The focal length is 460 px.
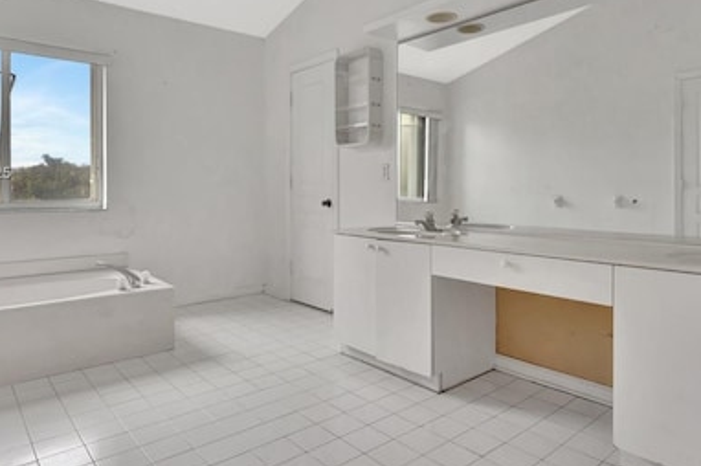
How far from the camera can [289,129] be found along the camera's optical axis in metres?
4.21

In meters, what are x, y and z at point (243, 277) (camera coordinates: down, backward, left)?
(0.40, -4.60, 1.03)

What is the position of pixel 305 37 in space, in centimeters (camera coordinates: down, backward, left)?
(-174, -390, 39)

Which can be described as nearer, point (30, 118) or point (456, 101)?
point (456, 101)

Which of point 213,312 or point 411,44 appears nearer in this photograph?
point 411,44

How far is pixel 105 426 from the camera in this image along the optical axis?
7.29ft

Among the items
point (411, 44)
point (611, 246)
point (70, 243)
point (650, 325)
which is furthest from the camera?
point (70, 243)

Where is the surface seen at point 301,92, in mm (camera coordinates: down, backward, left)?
(-1281, -4024, 432)

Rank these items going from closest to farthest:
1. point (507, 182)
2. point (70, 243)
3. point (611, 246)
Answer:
point (611, 246), point (507, 182), point (70, 243)

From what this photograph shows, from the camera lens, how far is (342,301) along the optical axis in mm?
2916

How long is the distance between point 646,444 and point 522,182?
122 centimetres

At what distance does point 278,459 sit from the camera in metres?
1.93

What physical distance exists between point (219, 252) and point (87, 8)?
232 cm

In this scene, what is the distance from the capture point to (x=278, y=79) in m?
4.30

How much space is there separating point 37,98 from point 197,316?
2.09 m

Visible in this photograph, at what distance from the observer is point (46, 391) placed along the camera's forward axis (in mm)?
2607

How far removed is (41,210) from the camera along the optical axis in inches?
138

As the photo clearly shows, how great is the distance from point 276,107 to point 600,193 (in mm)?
3128

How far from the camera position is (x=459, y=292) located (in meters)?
2.51

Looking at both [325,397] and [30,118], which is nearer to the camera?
[325,397]

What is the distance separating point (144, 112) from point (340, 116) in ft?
5.69

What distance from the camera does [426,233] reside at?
2.62m

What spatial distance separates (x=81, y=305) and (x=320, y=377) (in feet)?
4.89
